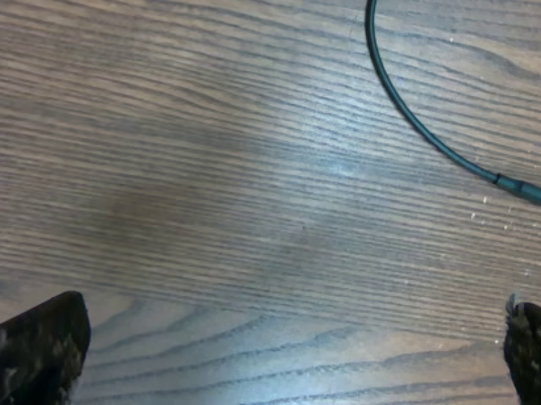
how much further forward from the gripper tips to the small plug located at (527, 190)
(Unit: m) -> 0.129
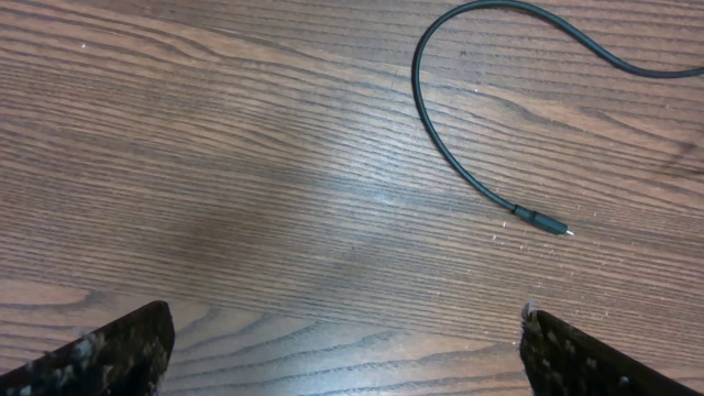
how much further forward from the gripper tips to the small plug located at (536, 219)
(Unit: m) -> 0.129
